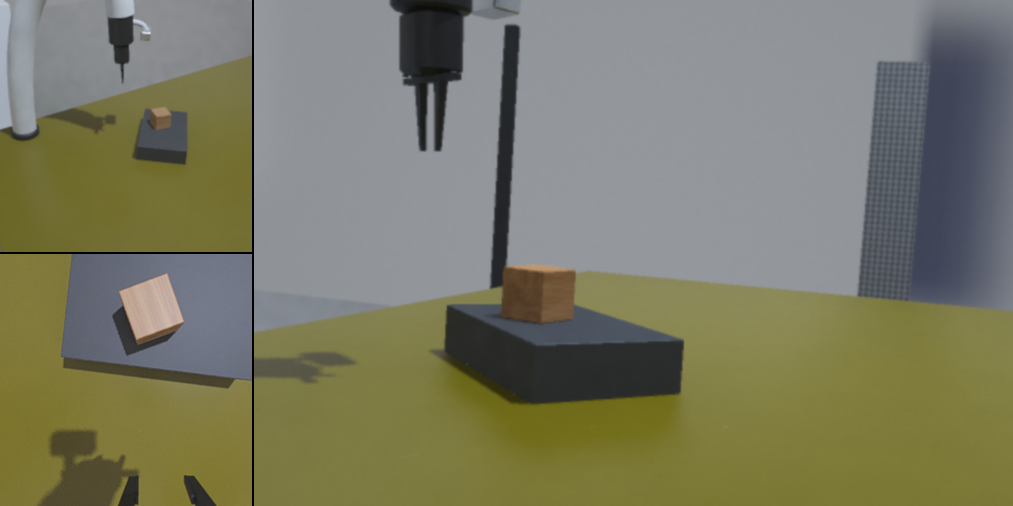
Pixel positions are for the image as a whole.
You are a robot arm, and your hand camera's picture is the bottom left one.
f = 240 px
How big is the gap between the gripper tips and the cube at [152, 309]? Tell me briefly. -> The gap between the jaw tips and the cube at [152, 309] is about 15.4 cm.
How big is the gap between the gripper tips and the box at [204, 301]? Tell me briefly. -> The gap between the jaw tips and the box at [204, 301] is about 21.2 cm.
